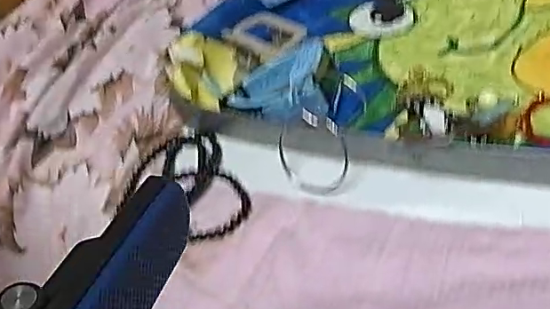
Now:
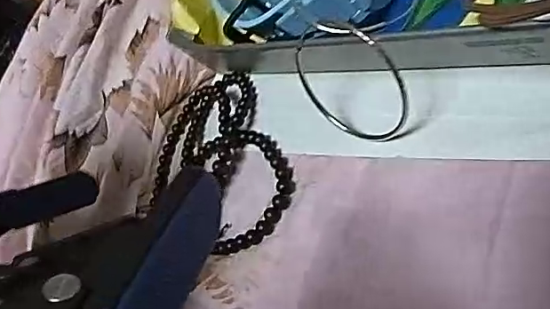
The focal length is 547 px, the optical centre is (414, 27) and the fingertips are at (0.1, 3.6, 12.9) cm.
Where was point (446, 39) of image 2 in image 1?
[379, 142]
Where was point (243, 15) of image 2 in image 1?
[233, 97]
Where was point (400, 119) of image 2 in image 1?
[337, 182]
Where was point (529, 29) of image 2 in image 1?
[424, 148]
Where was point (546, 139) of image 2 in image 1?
[415, 208]
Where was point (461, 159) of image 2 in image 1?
[365, 210]
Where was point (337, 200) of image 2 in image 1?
[283, 221]
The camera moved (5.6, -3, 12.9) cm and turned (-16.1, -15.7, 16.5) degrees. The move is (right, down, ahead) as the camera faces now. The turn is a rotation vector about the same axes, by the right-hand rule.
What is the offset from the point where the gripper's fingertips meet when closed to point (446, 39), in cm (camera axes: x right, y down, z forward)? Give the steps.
In image 1: (379, 142)
Lens distortion: small
With the camera's turn undone = (379, 142) rotated by (16.1, 15.7, -16.5) degrees = (541, -28)
Shift in x = 541 - 446 = 95 px
Pixels from centre = 541 - 414 = 127 px
Depth = (focal length × move right - pixels from centre × move ahead) / shift = (547 × 5.6 - 127 × 12.9) / 95 = (3063.2 - 1638.3) / 95 = 1424.9 / 95 = 15.0 cm
Right of the camera = (x - centre x) × depth / focal length = (446 - 414) × 15.0 / 547 = 0.9 cm
Down from the camera = (y - centre y) × depth / focal length = (39 - 27) × 15.0 / 547 = 0.3 cm
From the fingertips = (right, down, depth) - fingertips = (0.9, 0.3, 15.0) - (0.1, 3.6, 12.9) = (0.8, -3.3, 2.1) cm
Is that point where the fingertips would close? no
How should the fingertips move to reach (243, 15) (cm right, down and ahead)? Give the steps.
In image 1: (233, 97)
Lens distortion: small
With the camera's turn undone = (233, 97) rotated by (16.1, 15.7, -16.5) degrees = (393, -31)
Shift in x = 393 - 243 = 150 px
Pixels from centre = 393 - 414 = -21 px
Depth = (focal length × move right - pixels from centre × move ahead) / shift = (547 × 5.6 - (-21) × 12.9) / 150 = (3063.2 - (-270.9)) / 150 = 3334.1 / 150 = 22.2 cm
Right of the camera ≈ -7.2 cm
Down from the camera ≈ -0.5 cm
From the fingertips = (right, down, depth) - fingertips = (-7.2, -0.5, 22.2) - (0.1, 3.6, 12.9) = (-7.3, -4.1, 9.3) cm
Is that point where the fingertips would close? no
